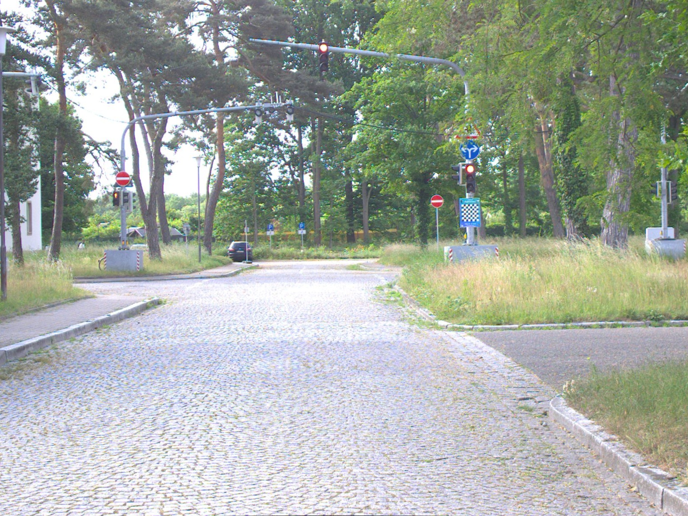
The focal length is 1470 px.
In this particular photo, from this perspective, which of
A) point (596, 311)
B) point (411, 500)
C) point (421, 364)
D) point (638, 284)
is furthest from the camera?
point (638, 284)

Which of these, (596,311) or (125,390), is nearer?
(125,390)

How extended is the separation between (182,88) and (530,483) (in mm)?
54019

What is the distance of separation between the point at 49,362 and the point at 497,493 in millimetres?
11001

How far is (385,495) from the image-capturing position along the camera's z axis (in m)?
8.73

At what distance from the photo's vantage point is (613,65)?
47.4 feet

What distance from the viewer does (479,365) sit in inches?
698

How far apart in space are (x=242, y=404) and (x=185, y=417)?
0.97 m

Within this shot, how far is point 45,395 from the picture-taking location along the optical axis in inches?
585

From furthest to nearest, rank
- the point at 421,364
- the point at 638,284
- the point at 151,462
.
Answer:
1. the point at 638,284
2. the point at 421,364
3. the point at 151,462

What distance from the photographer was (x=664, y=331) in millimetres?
22397

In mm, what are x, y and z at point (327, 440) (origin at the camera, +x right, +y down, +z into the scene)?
(-119, 1352, 10979)

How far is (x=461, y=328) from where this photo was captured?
24756mm

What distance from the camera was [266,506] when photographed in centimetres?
837

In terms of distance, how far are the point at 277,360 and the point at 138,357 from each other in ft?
7.19

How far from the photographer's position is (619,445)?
33.7 ft

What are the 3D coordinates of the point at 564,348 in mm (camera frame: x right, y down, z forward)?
(2885, 1173, 19292)

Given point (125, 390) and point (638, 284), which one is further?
point (638, 284)

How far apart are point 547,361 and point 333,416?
224 inches

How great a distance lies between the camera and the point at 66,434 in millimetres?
11593

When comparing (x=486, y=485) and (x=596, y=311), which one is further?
(x=596, y=311)

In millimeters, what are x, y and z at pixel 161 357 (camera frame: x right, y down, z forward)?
(-2327, 1257, 18717)

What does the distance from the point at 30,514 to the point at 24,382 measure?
8.15 m
